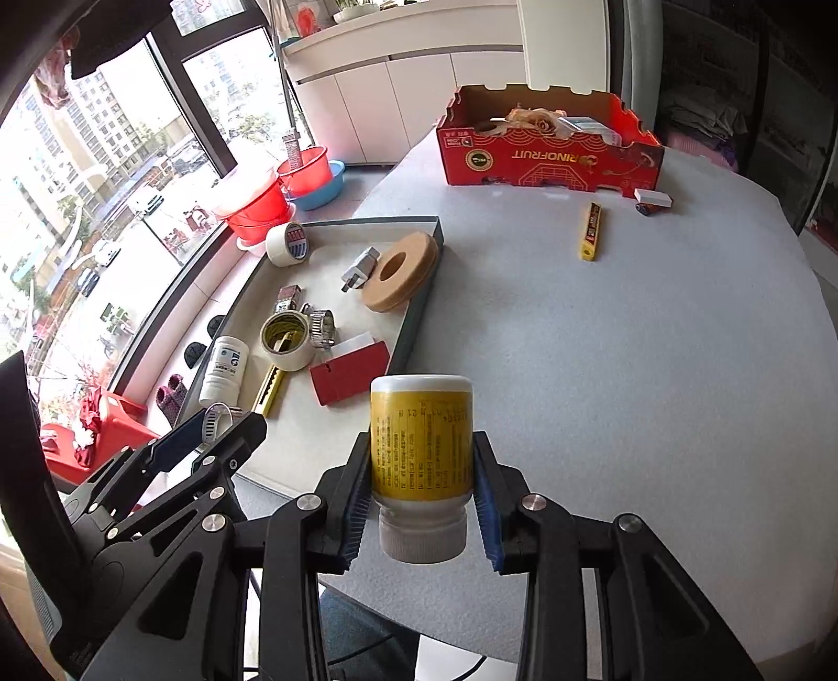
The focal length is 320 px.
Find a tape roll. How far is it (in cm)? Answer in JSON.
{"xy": [298, 355], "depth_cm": 26.0}
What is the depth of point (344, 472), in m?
0.091
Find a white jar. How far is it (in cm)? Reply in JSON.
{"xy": [420, 417], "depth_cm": 9.5}
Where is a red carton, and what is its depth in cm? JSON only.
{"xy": [522, 157], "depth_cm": 32.7}
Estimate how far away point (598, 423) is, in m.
0.213
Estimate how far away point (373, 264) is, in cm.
30.5
